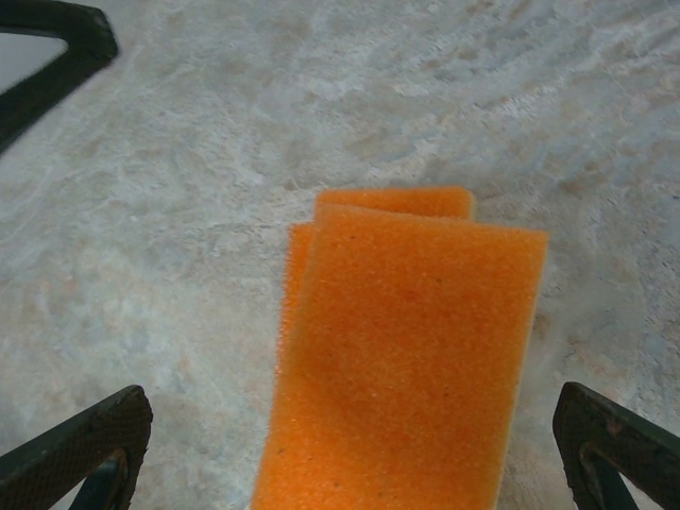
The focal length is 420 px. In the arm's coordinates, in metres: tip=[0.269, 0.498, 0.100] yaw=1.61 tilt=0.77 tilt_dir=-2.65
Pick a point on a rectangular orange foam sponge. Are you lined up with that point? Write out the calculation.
Rectangular orange foam sponge: pixel (395, 395)
Where the gripper would land if it went straight down: (386, 397)
Offset right in the image: about 0.003 m
Offset up in the image: about 0.000 m
Image right, in the arm's axes = (cos(yaw), sin(yaw)) = (cos(1.61), sin(1.61)) = (-0.039, 0.999)
Image up, in the arm's axes = (-sin(yaw), cos(yaw)) = (-0.999, -0.039)
Move = offset right * image right + offset up * image up = 0.003 * (-0.039, 0.999) + 0.000 * (-0.999, -0.039) = (0.000, 0.003) m
New position = tip + move = (0.269, 0.498) + (0.000, 0.003) = (0.269, 0.501) m
Length of the move = sqrt(0.000^2 + 0.003^2) = 0.003 m
Lined up (within 0.02 m)? 0.003 < 0.02, so yes
